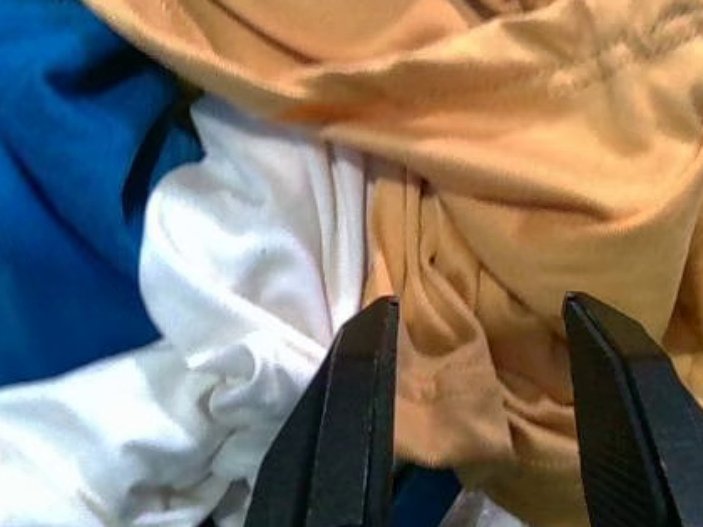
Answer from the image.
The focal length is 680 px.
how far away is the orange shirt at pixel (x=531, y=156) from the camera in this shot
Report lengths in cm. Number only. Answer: 13.1
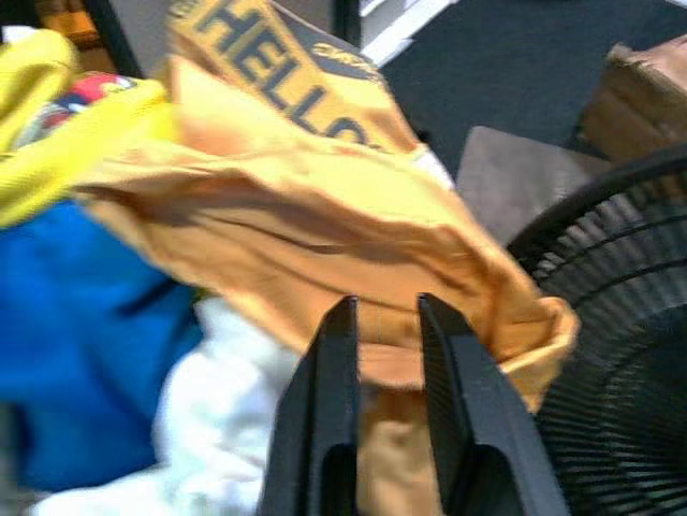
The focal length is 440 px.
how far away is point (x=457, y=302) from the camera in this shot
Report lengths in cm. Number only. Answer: 13.6
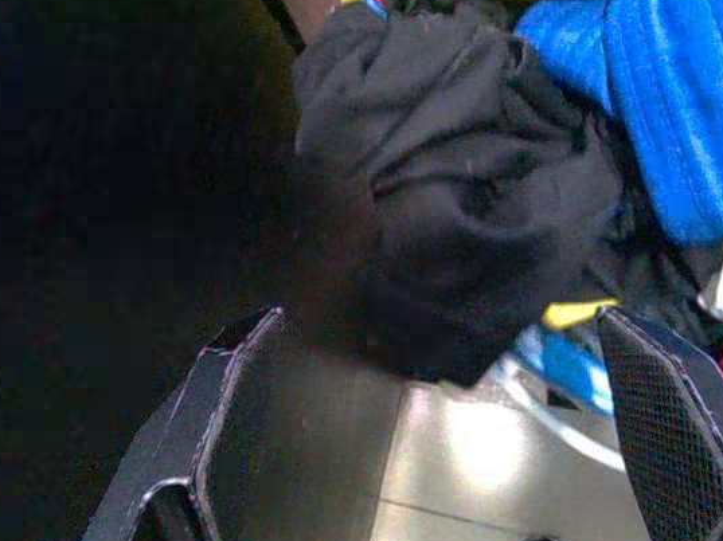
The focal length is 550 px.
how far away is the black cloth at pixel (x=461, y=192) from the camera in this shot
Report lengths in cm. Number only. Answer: 16.9
